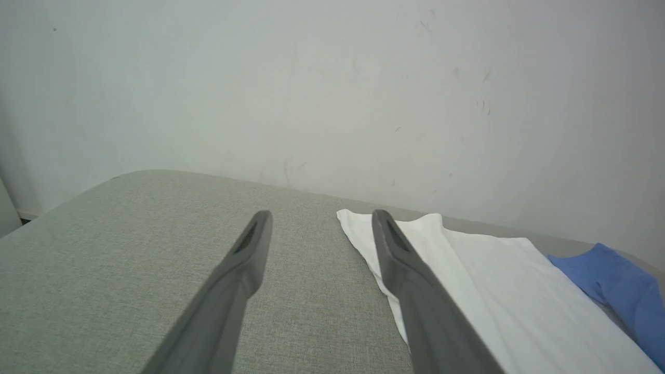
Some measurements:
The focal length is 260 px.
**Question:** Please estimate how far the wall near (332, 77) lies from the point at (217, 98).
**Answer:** 255mm

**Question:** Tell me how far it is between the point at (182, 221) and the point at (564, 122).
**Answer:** 752mm

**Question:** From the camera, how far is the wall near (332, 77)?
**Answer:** 521mm

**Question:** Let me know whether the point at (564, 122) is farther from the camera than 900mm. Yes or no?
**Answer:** No

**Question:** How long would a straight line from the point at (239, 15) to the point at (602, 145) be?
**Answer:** 831mm

